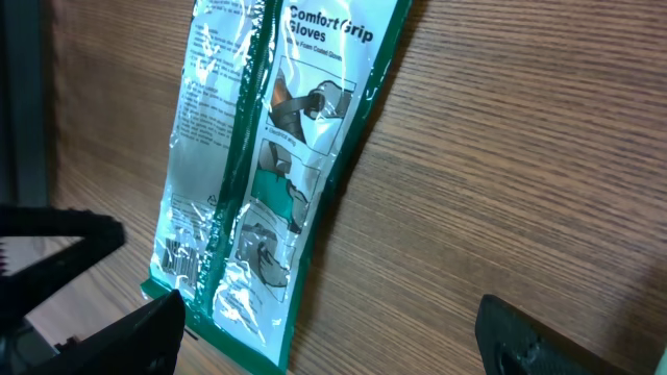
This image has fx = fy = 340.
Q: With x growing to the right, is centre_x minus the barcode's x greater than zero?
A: Yes
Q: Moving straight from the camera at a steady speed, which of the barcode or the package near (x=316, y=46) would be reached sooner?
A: The package
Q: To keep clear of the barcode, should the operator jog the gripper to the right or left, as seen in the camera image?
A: Right
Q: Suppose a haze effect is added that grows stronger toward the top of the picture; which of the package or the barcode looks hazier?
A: The package
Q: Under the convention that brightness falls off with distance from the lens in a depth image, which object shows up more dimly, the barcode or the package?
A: The barcode
